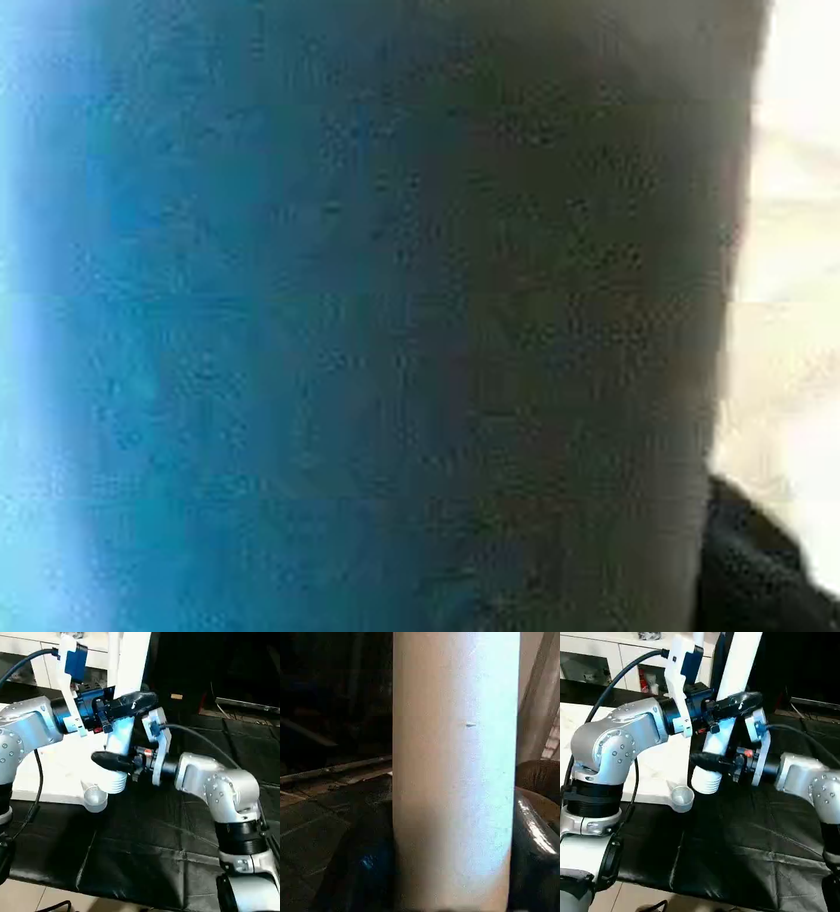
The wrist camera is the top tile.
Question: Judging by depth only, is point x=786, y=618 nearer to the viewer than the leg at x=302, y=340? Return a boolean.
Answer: false

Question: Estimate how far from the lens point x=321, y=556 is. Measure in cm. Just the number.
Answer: 5.3

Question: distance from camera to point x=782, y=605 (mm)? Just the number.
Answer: 82

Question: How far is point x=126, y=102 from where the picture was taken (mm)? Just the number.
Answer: 44

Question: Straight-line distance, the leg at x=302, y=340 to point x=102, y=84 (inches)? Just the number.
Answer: 0.5

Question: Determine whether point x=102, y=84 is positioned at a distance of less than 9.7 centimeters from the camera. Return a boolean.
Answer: true

